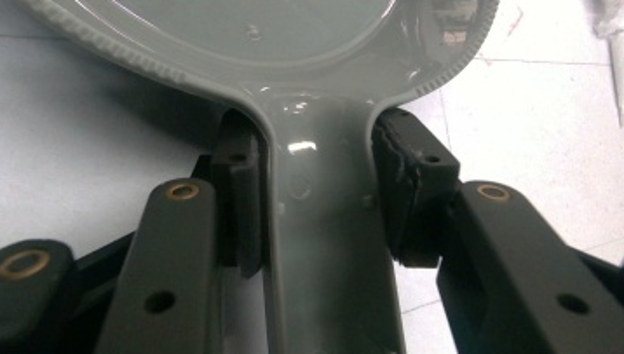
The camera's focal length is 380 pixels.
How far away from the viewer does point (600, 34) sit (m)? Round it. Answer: 0.21 m
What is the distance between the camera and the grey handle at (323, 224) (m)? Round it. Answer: 0.08 m
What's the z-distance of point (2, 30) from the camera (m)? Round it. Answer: 0.08 m
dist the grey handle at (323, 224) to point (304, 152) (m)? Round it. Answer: 0.02 m
